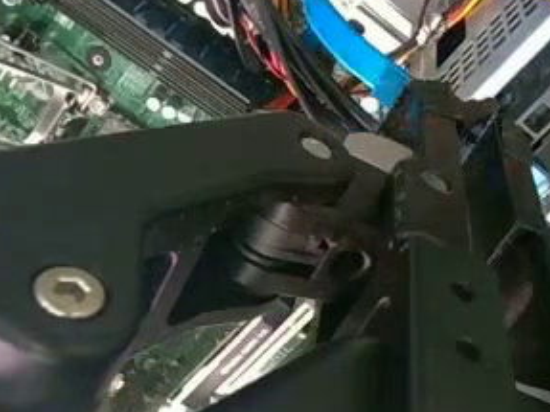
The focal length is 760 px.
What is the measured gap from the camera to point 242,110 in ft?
1.11

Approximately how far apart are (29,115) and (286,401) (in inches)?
13.23

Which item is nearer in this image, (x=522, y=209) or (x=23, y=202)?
(x=23, y=202)

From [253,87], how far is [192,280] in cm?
22.5

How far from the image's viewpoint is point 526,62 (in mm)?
189

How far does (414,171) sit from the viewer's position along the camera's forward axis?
0.12 metres

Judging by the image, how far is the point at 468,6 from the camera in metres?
0.25

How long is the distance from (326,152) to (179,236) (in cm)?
2.9

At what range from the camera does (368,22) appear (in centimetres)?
33.5

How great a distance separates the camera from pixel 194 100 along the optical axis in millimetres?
356

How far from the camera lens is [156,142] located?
0.10 metres

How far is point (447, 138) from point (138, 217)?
0.218 ft

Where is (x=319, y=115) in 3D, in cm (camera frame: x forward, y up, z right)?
(27.7, 3.3, 1.6)

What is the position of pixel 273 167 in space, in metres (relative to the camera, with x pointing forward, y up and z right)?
(0.103, 0.005, 0.000)

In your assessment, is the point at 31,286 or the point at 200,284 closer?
the point at 31,286

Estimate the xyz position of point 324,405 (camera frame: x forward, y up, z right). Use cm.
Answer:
(7.6, -2.0, 0.5)

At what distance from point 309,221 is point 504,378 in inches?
1.53

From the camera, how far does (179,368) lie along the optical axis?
389 millimetres

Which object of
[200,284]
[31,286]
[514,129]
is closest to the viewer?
[31,286]

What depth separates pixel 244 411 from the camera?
0.240 feet

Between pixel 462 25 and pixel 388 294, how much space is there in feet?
0.57

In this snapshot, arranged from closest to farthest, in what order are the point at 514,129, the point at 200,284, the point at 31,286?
the point at 31,286 → the point at 200,284 → the point at 514,129

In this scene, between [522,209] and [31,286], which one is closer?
[31,286]
